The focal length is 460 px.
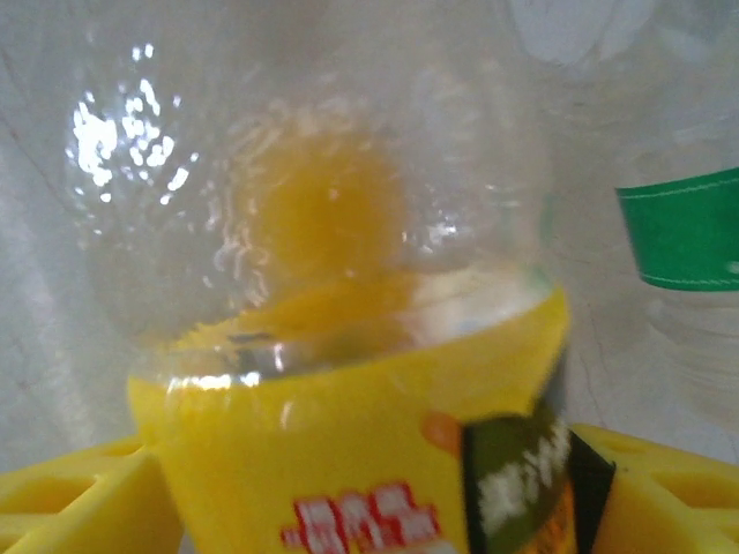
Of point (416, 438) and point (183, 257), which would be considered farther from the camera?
point (183, 257)

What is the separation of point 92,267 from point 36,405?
0.108 ft

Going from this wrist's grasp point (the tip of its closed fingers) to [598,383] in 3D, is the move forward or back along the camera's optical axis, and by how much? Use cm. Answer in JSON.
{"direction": "forward", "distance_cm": 1.8}

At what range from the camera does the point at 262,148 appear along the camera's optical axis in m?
0.10

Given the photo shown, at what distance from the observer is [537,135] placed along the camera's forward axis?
0.336 ft

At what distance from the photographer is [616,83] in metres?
0.10

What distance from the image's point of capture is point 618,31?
0.10 metres

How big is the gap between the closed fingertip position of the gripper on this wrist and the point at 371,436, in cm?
4.6

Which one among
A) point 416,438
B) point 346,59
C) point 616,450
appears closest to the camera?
point 416,438

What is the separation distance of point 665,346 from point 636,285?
0.02 metres

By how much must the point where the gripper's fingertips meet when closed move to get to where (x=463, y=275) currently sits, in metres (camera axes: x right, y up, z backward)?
(0.021, 0.036, -0.011)

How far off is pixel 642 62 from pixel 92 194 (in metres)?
0.12

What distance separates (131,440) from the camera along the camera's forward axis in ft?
0.28

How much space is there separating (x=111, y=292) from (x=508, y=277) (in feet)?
0.29

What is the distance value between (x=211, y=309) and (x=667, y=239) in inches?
3.44

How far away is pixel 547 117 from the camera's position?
10.2cm

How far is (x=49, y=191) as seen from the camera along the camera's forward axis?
0.305 feet

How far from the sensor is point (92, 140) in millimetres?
93

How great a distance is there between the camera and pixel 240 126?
9.6cm

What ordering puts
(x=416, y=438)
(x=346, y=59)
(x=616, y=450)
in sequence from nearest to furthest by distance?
(x=416, y=438) → (x=616, y=450) → (x=346, y=59)

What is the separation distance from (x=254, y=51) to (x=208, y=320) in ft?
0.19

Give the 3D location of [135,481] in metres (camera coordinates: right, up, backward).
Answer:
(-0.036, -0.032, -0.070)

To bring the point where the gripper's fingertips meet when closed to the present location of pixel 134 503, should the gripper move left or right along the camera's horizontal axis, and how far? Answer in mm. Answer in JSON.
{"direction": "left", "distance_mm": 37}

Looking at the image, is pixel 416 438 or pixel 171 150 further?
pixel 171 150

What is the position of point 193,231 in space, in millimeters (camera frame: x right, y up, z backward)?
(-37, 10, -97)

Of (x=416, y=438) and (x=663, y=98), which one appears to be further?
(x=663, y=98)

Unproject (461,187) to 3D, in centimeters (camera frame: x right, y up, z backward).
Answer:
(2.2, 2.0, -10.2)
